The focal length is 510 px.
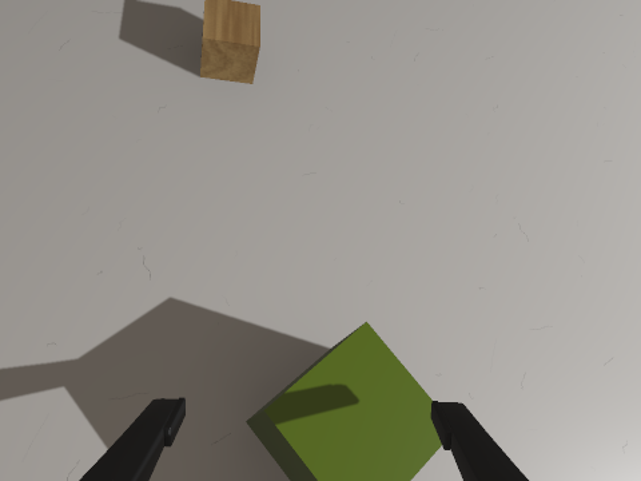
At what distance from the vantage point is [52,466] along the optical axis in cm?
16.1

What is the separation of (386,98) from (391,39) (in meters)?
0.042

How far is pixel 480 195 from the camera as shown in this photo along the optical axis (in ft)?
0.818

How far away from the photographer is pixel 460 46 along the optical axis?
28.9 centimetres

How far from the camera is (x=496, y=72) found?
0.946 feet

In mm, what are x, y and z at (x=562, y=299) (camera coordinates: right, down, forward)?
(114, 28, 237)

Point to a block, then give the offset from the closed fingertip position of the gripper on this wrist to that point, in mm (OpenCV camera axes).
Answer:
(350,417), offset (12, 6, 9)

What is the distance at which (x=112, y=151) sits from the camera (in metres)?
0.209

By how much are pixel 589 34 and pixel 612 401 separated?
233 millimetres

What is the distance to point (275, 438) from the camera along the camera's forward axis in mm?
154

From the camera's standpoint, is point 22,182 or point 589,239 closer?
point 22,182

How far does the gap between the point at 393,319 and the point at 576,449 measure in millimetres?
92

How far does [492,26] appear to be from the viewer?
0.304 meters

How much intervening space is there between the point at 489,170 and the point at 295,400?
0.547 ft

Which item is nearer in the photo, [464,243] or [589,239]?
[464,243]

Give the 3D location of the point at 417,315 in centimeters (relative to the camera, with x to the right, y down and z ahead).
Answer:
(4.1, 3.2, 21.5)

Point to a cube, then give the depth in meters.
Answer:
(230, 40), 0.216 meters

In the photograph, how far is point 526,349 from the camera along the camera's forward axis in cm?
22.2
